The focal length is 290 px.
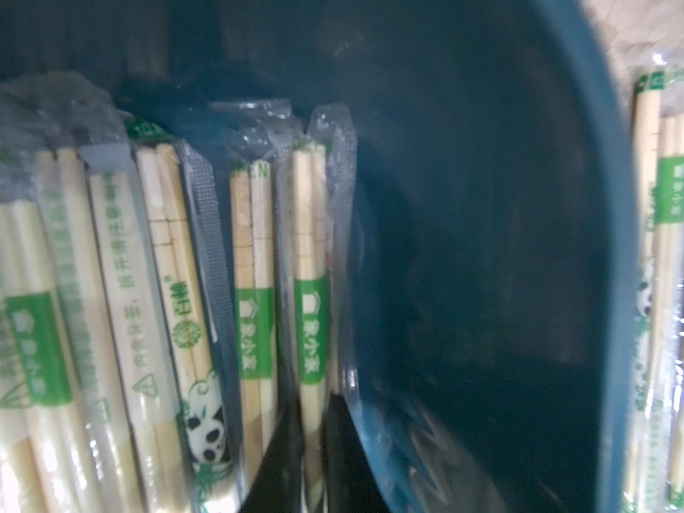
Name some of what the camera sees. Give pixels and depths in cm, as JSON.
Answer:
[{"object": "paired disposable chopsticks", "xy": [251, 310], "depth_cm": 7.9}]

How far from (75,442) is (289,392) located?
0.056 meters

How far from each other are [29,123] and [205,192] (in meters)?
0.046

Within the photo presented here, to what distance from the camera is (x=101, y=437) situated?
2.83 inches

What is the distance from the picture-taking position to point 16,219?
2.42 inches

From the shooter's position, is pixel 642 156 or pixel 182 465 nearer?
pixel 182 465

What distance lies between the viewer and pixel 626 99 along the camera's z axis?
0.379ft

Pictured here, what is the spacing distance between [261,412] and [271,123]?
0.078 metres

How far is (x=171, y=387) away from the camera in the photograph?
0.076 m

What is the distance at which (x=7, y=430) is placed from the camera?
66 mm

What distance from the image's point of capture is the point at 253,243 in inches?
3.08

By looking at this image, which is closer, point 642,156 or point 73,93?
point 73,93

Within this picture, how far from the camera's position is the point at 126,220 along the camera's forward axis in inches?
2.75

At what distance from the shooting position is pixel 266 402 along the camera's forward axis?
81 mm

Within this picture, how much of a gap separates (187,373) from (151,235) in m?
0.037

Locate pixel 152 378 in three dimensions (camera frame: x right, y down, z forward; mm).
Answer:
(-51, 31, 74)

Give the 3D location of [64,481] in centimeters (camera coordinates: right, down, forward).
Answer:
(-7.3, 5.6, 7.1)

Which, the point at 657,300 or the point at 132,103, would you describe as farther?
the point at 657,300
